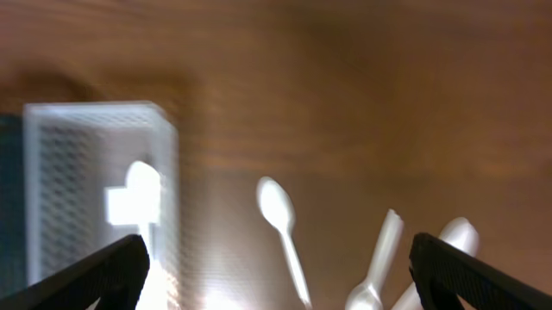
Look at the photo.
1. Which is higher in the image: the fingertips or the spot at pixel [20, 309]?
In the image, the fingertips appear higher than the spot at pixel [20, 309].
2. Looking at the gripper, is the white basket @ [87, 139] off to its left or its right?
Left.
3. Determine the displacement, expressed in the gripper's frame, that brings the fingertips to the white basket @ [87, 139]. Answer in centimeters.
In the end effector's own frame, reaching the white basket @ [87, 139] takes a move of 23.4 cm left, 5.6 cm down and 25.0 cm forward.
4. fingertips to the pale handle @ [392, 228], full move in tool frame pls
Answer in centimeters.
Using the gripper's own axes, the move from the fingertips to the pale handle @ [392, 228] is 16.0 cm right, 18.0 cm down and 23.4 cm forward.
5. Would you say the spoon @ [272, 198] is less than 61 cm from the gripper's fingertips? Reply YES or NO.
YES
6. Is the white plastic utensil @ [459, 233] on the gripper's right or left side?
Confirmed: right.
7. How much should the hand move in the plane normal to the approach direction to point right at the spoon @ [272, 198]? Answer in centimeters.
In gripper coordinates, pointing the fingers straight at the spoon @ [272, 198] calls for a shift of 0.2 cm left and 13.6 cm down.
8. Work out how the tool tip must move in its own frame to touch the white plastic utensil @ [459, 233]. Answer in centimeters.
Shift 25.8 cm right, 19.1 cm down and 23.6 cm forward.
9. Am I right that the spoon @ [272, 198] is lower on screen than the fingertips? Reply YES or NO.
NO.
